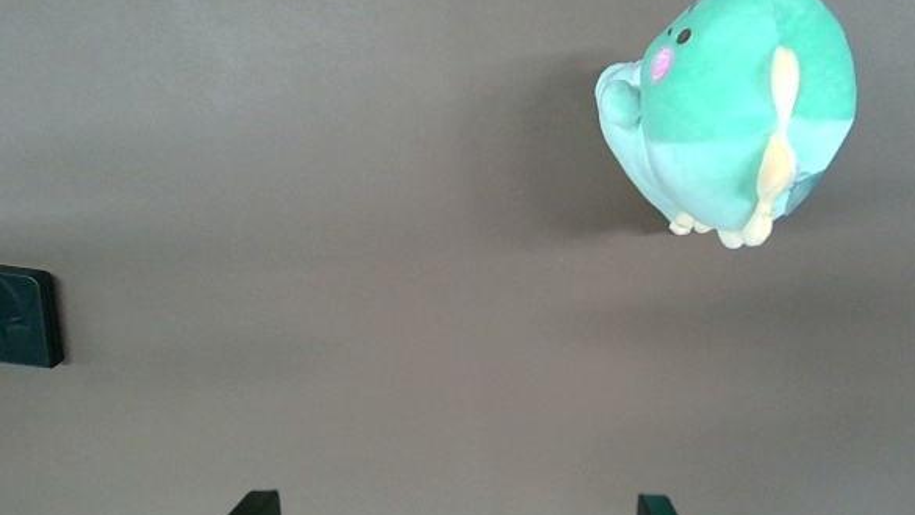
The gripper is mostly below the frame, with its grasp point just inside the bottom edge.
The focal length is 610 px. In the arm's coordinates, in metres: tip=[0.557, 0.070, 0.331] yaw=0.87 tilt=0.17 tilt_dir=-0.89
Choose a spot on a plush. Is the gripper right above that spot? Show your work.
Plush: at (728, 122)
Going straight down, the gripper lands at: (499, 245)
Gap right in the image ≈ 0.114 m
Gap up in the image ≈ 0.097 m
Image right, in the arm's axes = (cos(yaw), sin(yaw)) = (cos(0.87), sin(0.87)) = (0.645, 0.764)
Image up, in the arm's axes = (-sin(yaw), cos(yaw)) = (-0.764, 0.645)
Move = gap right * image right + gap up * image up = 0.114 * (0.645, 0.764) + 0.097 * (-0.764, 0.645) = (-0.001, 0.150) m
New position = tip + move = (0.557, 0.070) + (-0.001, 0.150) = (0.556, 0.220) m
Distance to move = sqrt((-0.001)^2 + 0.150^2) = 0.150 m
Lined up (within 0.02 m)? 0.150 >= 0.02, so no
